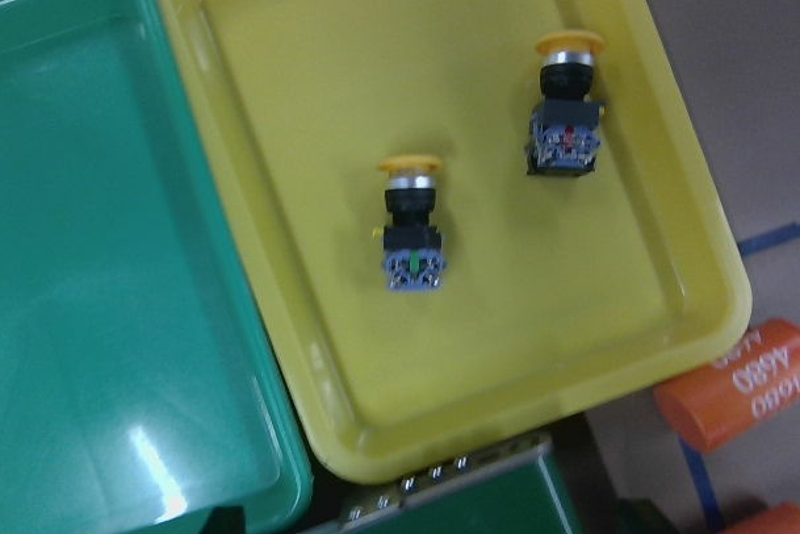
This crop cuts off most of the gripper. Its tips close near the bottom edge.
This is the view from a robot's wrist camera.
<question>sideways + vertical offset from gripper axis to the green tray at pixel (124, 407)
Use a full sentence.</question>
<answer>Move the gripper 166 millimetres to the left and 31 millimetres down.</answer>
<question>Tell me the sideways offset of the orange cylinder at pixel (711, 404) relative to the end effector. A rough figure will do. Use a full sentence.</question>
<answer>The left/right displacement of the orange cylinder at pixel (711, 404) relative to the tool tip is 168 millimetres to the right.</answer>
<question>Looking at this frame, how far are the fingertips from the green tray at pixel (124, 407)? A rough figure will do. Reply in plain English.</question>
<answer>Straight-line range from the fingertips to the green tray at pixel (124, 407): 262 millimetres.</answer>
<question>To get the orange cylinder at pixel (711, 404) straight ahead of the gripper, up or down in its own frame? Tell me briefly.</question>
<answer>Move down.</answer>
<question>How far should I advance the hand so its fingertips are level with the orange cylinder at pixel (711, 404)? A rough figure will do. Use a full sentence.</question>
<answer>The forward offset of the orange cylinder at pixel (711, 404) from the gripper's fingertips along the tool axis is 174 millimetres.</answer>
